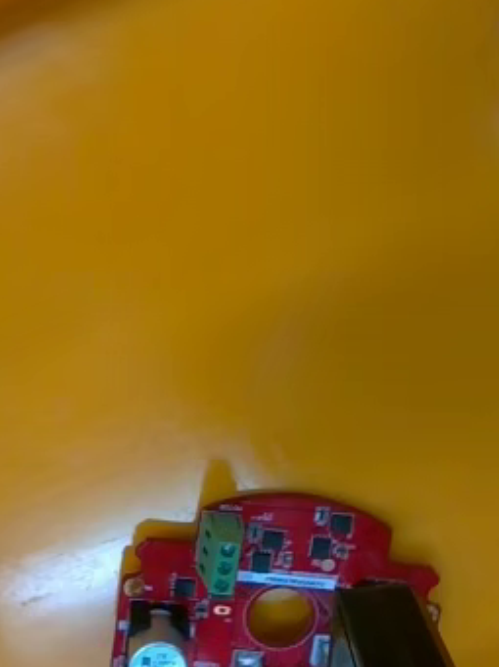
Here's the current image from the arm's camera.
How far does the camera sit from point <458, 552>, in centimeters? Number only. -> 23.5
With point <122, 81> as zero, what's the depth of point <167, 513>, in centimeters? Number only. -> 5.1
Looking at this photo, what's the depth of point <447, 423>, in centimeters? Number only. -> 21.7
